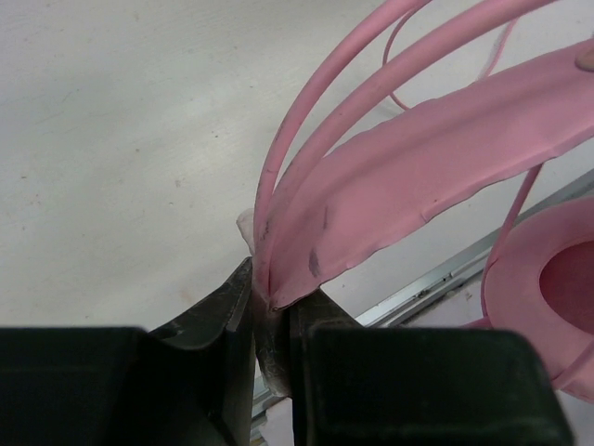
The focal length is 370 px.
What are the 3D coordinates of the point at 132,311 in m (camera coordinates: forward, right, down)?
(0.332, -0.144, 0.078)

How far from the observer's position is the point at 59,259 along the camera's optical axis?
31.6 cm

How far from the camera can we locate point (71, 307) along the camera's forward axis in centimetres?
32.0

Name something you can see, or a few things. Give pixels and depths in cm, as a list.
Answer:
- pink headband (408, 176): 9.0 cm

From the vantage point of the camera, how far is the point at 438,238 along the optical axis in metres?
0.400

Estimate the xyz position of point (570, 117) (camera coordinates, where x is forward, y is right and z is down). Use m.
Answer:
(0.077, 0.060, -0.023)

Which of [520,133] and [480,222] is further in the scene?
[480,222]

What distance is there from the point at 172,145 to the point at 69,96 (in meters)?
0.094

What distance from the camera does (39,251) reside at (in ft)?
1.024

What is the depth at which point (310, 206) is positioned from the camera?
0.341 feet

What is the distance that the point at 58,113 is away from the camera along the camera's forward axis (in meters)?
0.310

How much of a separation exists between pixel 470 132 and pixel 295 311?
0.060 meters

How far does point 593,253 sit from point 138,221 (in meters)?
0.323

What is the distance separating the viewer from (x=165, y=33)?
32.7 centimetres

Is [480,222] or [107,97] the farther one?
[480,222]

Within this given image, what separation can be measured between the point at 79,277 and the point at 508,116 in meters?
0.343

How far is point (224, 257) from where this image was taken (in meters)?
0.349

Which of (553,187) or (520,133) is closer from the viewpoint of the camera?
(520,133)
